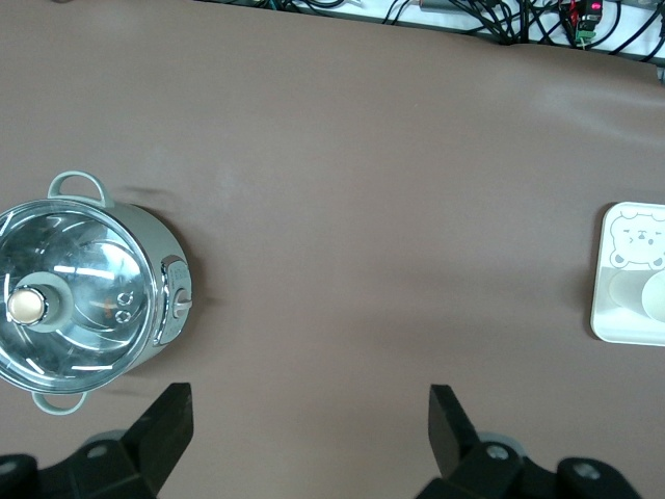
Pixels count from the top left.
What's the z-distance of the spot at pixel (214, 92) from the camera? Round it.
approximately 61 centimetres
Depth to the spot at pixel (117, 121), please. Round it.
approximately 61 centimetres
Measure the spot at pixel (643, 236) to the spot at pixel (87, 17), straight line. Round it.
approximately 92 centimetres
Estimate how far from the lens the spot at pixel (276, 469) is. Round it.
approximately 64 centimetres
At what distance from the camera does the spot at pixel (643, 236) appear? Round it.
approximately 63 centimetres
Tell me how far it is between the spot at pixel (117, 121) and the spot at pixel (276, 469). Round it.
approximately 60 centimetres
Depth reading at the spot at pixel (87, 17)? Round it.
approximately 60 centimetres
